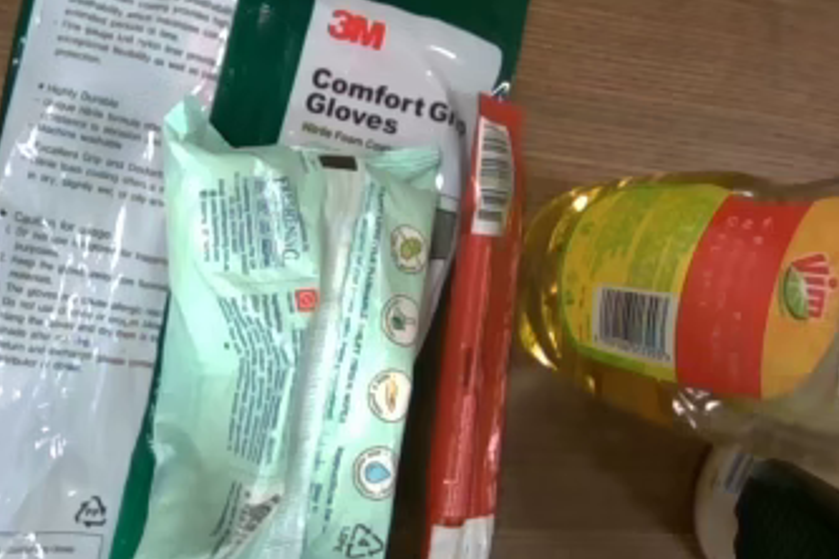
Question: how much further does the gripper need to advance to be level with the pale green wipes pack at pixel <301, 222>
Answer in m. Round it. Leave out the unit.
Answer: 0.10

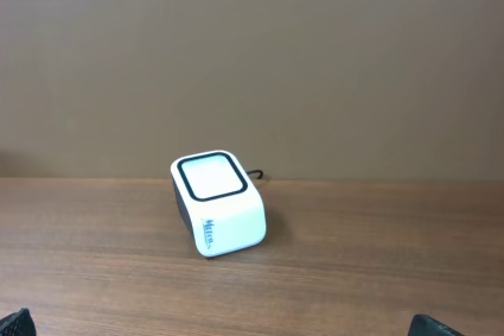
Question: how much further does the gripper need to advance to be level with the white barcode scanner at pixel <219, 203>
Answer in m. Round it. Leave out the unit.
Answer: 0.33

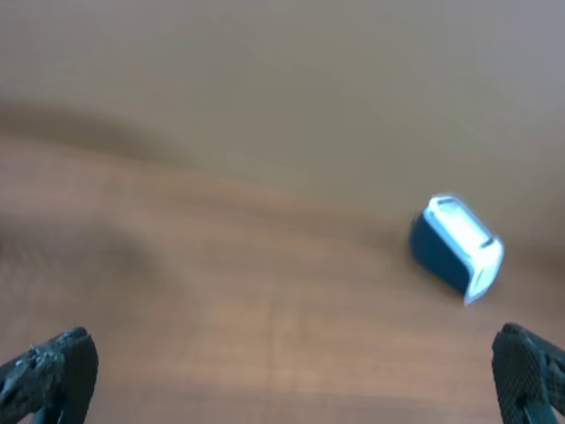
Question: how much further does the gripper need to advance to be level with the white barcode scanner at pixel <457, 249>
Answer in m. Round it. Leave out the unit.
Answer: 0.35

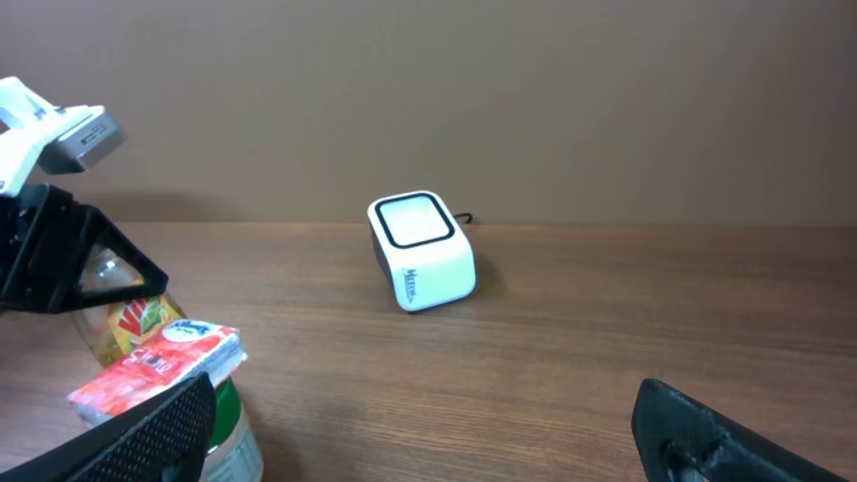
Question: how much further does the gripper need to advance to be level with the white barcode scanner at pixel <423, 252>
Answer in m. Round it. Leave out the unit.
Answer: 0.33

